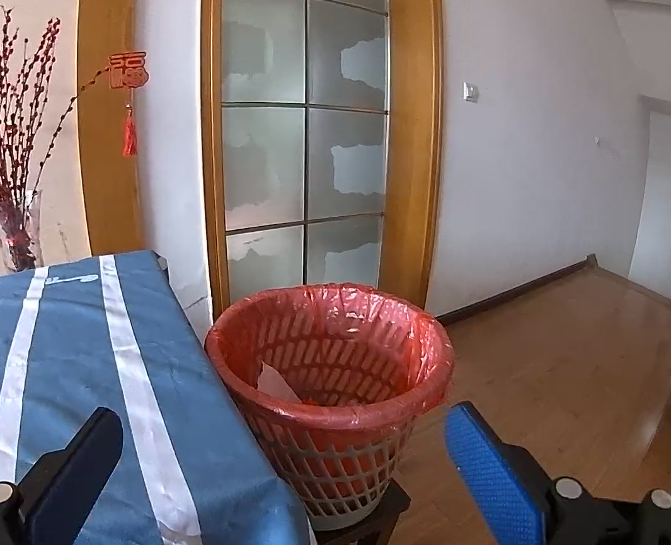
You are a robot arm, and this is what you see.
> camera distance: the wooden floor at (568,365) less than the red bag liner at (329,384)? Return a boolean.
false
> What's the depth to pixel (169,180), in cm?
103.2 cm
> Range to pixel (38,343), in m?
0.350 m
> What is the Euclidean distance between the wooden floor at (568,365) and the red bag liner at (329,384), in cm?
167.2 cm
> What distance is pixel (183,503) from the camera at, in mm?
204 mm
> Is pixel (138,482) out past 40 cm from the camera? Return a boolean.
false
